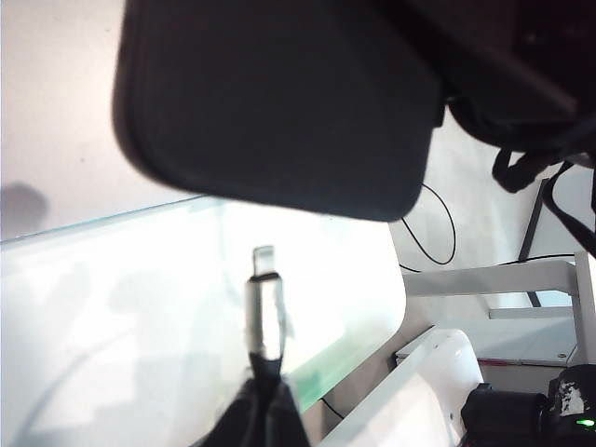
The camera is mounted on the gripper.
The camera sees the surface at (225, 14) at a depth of 7 centimeters.
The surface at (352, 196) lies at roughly 10 centimeters from the camera.
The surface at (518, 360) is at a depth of 124 centimeters.
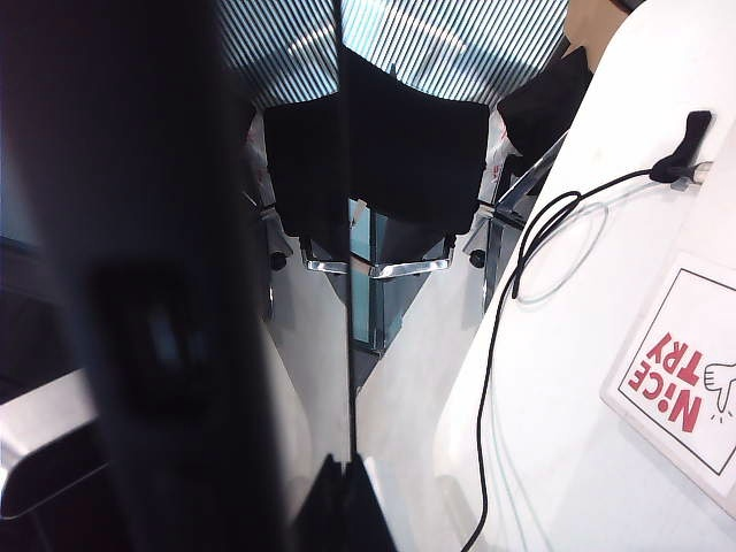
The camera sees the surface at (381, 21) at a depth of 192 centimeters.
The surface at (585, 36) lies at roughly 161 centimeters from the camera.
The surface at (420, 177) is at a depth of 151 centimeters.
